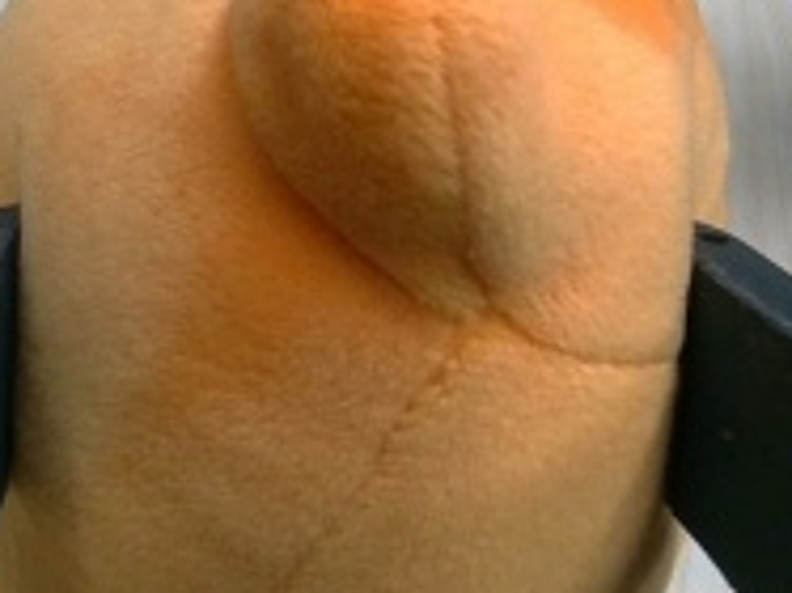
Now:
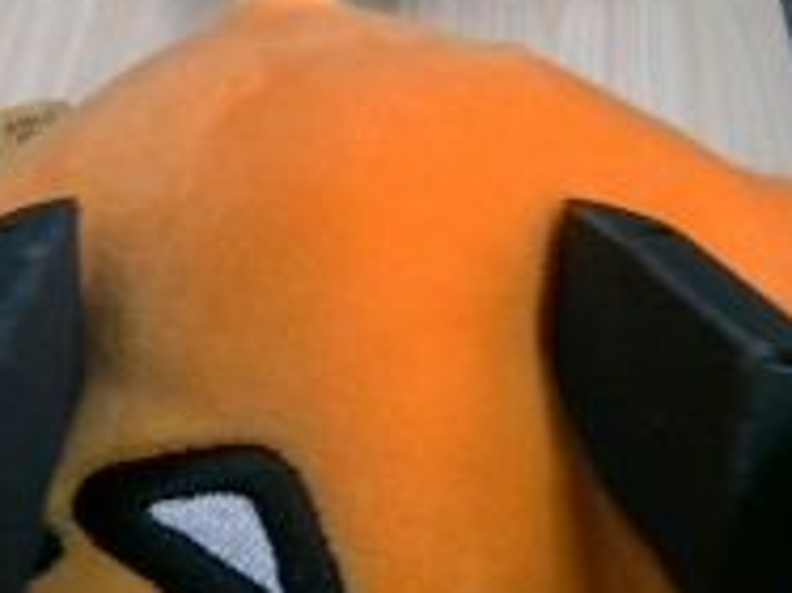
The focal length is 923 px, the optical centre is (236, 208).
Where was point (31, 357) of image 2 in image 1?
on the gripper
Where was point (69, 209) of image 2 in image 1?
on the gripper
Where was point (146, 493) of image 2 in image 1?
moved
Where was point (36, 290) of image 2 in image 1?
on the gripper
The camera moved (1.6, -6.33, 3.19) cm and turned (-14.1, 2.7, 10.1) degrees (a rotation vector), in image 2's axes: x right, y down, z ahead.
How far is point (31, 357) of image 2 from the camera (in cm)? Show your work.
Same point in image 1: it moves with the camera, so can't triangulate
Estimated depth ≈ 8.0 cm
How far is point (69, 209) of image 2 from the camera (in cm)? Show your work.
Same point in image 1: it moves with the camera, so can't triangulate
Estimated depth ≈ 10.2 cm
